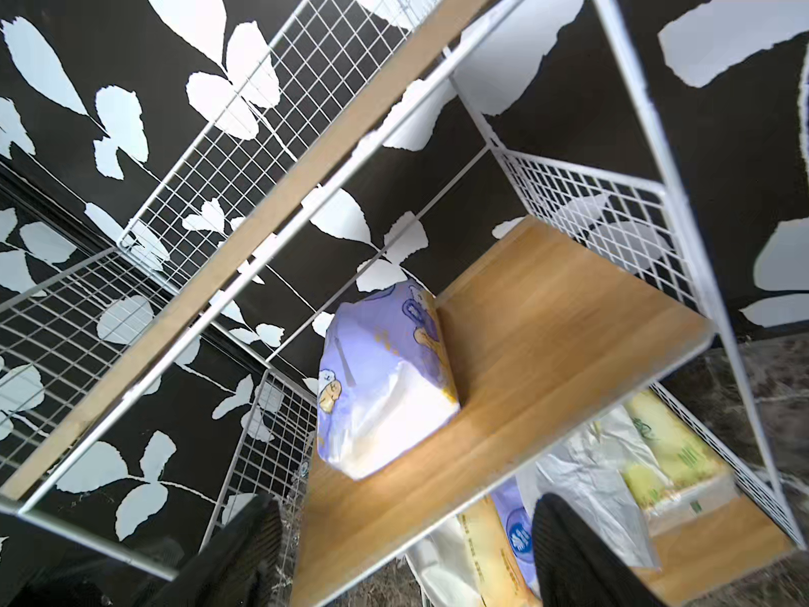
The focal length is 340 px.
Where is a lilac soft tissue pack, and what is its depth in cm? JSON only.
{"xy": [387, 390], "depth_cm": 20.7}
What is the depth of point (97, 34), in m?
0.37
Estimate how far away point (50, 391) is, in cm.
58.6
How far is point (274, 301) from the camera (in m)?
0.64
